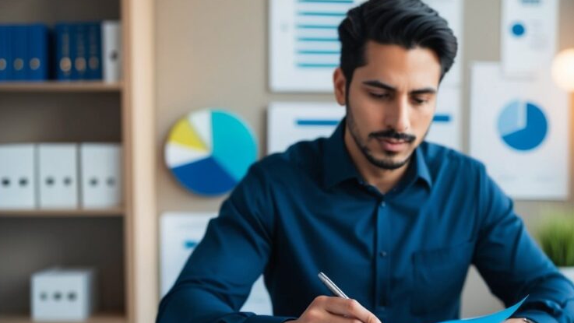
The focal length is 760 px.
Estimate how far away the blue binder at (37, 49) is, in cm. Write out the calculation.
Opposite edges: (38, 23), (37, 81)
Real size ≈ 22.8 cm
Size in the image = √((38 - 37)² + (81 - 23)²) = 58 px
Depth = focal length × real size / size in the image = 760 × 22.8 / 58 = 298.8 cm
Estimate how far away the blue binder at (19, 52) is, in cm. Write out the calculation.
Opposite edges: (17, 24), (20, 80)
Real size ≈ 22.4 cm
Size in the image = √((20 - 17)² + (80 - 24)²) = 56 px
Depth = focal length × real size / size in the image = 760 × 22.4 / 56 = 304.0 cm
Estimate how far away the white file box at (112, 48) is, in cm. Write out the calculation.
Opposite edges: (111, 20), (111, 83)
Real size ≈ 24.6 cm
Size in the image = 83 - 20 = 63 px
Depth = focal length × real size / size in the image = 760 × 24.6 / 63 = 296.8 cm
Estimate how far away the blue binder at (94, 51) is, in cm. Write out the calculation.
Opposite edges: (93, 22), (94, 80)
Real size ≈ 23.4 cm
Size in the image = √((94 - 93)² + (80 - 22)²) = 58 px
Depth = focal length × real size / size in the image = 760 × 23.4 / 58 = 306.6 cm
